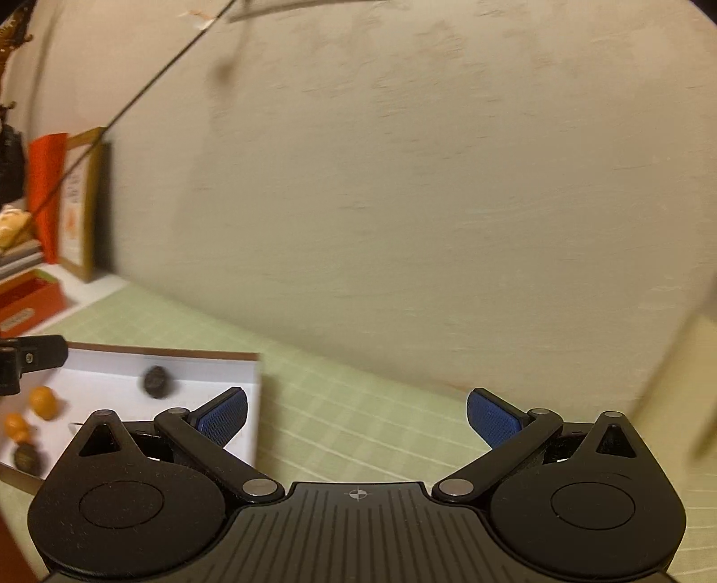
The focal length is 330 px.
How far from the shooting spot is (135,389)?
33.4cm

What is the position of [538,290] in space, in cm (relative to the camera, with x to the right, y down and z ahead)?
(21.3, -2.1, 34.1)

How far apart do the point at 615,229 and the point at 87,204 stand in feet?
2.976

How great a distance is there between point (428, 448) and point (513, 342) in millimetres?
164

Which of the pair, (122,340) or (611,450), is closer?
(611,450)

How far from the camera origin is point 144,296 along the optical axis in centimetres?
54.3

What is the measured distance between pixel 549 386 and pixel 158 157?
2.355 feet

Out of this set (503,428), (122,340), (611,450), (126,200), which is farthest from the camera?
(126,200)

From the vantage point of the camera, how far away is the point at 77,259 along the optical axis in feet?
1.895

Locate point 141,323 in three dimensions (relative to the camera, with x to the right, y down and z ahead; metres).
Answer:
(-0.339, 0.022, 0.465)

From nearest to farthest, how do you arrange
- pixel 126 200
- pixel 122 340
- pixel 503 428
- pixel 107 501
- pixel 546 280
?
pixel 107 501
pixel 503 428
pixel 546 280
pixel 122 340
pixel 126 200

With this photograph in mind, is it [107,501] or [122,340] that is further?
[122,340]

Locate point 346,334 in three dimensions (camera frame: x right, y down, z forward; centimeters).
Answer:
(-0.8, 3.3, 45.7)

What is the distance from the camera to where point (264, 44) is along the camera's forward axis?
34.9 centimetres

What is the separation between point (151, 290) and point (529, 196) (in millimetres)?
657

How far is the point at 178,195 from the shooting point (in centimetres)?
49.6

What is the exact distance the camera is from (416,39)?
0.945ft

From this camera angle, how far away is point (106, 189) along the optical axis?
1.907 feet

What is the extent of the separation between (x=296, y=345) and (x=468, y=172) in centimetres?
33.6

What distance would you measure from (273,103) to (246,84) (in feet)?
0.207

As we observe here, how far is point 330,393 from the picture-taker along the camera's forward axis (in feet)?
1.276

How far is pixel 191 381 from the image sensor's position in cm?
36.8

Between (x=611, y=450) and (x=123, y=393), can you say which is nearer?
(x=611, y=450)
